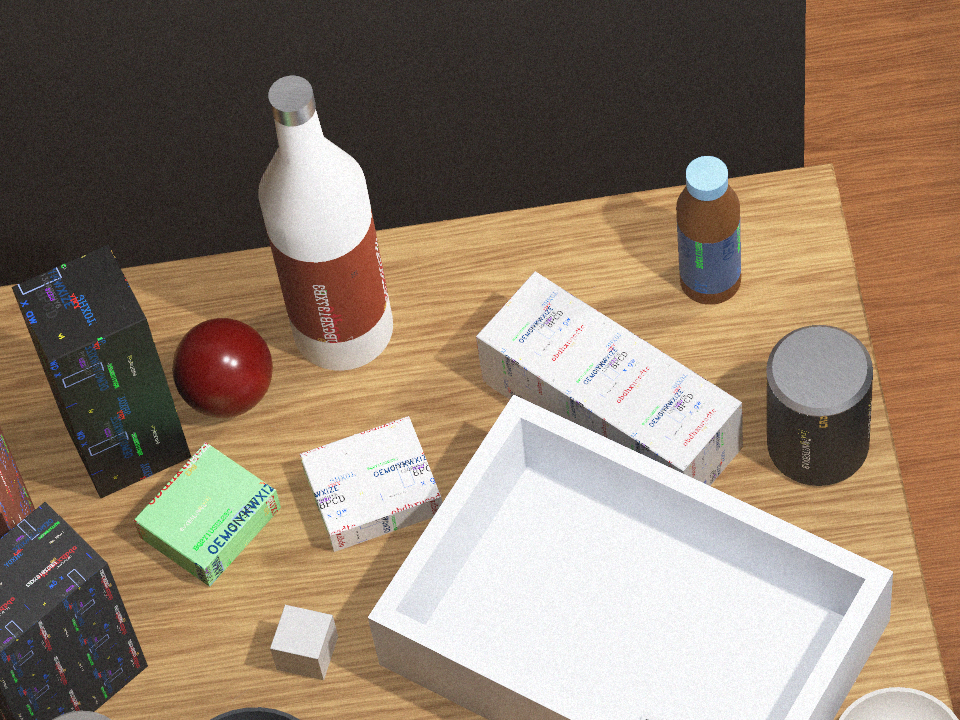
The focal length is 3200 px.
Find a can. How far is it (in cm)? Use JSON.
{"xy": [819, 405], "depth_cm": 221.0}
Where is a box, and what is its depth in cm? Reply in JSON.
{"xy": [608, 381], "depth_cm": 228.4}
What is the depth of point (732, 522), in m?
2.218
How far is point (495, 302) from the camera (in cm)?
240.4
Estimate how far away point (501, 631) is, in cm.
226.0
